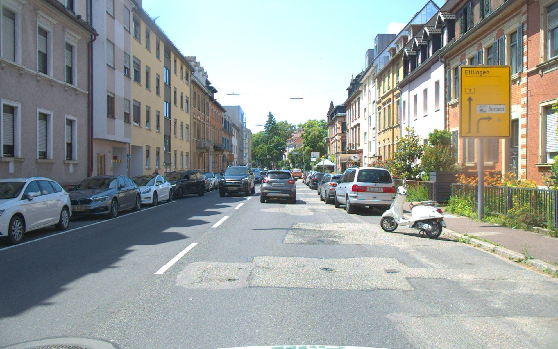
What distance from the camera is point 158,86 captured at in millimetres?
37683

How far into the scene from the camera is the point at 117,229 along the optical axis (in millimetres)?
13120

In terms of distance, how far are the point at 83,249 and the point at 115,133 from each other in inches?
687

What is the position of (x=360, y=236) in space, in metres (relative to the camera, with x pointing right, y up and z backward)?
(1.85, -1.49, -11.25)

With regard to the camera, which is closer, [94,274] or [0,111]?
[94,274]

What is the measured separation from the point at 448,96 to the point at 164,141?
76.3 ft

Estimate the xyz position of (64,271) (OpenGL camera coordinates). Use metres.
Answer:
(-3.52, -1.53, -7.53)

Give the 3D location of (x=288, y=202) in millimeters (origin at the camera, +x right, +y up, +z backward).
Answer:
(230, -1503, -24170)

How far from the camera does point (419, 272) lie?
7.31 m

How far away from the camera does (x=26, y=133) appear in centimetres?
1805

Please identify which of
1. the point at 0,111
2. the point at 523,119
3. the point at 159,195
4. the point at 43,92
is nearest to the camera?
the point at 0,111

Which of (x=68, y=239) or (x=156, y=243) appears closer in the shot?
(x=156, y=243)

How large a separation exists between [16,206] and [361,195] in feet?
36.6

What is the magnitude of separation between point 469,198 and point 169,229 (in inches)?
389

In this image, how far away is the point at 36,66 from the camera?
61.5 feet

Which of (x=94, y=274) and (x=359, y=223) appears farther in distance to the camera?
(x=359, y=223)

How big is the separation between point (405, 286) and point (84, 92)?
2089cm

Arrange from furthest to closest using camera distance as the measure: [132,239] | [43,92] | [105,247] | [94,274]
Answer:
[43,92]
[132,239]
[105,247]
[94,274]

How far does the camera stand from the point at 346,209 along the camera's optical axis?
20.3 metres

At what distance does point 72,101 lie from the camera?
22.0m

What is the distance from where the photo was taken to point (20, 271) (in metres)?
7.71

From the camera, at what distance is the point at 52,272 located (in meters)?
7.53

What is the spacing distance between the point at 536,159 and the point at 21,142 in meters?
19.0
